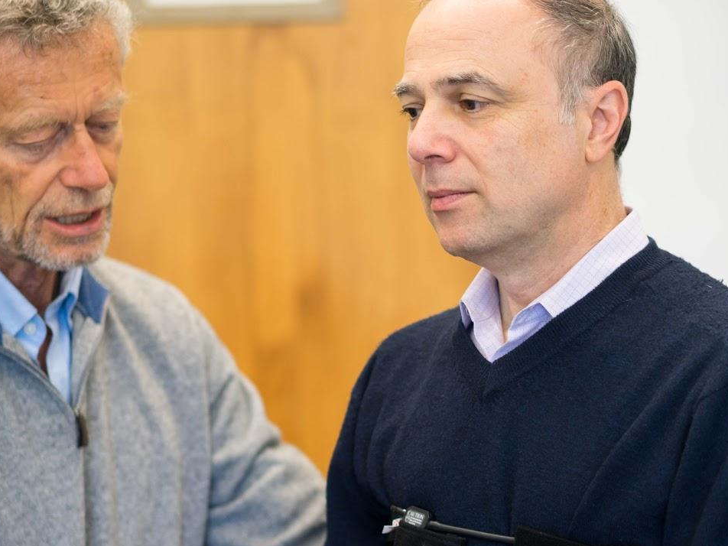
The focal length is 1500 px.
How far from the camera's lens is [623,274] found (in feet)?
4.39

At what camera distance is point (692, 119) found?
286cm

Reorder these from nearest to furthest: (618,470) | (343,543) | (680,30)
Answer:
1. (618,470)
2. (343,543)
3. (680,30)

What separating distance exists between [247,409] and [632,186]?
1.30 meters

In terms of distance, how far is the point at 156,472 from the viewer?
167 centimetres

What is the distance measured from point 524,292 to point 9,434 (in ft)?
1.84

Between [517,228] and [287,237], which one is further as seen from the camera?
[287,237]

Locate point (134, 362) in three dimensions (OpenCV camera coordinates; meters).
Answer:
(-0.26, 0.10, 1.72)

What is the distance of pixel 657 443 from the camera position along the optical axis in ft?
4.02

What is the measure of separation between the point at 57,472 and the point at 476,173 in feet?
1.86

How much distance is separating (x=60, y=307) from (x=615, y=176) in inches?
24.7

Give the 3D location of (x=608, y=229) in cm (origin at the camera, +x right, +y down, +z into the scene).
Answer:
(23, -4, 140)

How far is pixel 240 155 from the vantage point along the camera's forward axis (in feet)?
9.71

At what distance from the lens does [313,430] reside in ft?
9.79

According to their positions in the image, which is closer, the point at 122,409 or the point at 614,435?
the point at 614,435

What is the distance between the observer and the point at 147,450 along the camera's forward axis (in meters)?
1.67

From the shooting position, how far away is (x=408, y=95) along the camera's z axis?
1387 mm

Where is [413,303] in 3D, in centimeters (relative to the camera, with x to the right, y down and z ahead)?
(10, 6, 296)

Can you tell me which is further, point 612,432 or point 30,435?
point 30,435

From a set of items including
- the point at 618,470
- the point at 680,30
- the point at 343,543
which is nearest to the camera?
the point at 618,470

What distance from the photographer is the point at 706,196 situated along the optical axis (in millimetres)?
2870

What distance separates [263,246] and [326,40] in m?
0.42

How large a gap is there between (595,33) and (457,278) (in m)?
1.58
